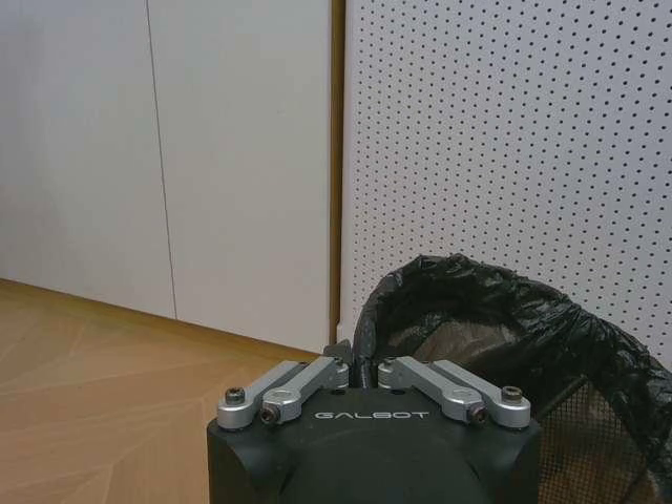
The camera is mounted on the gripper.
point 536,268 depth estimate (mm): 636
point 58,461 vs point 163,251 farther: point 163,251
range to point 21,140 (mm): 1041
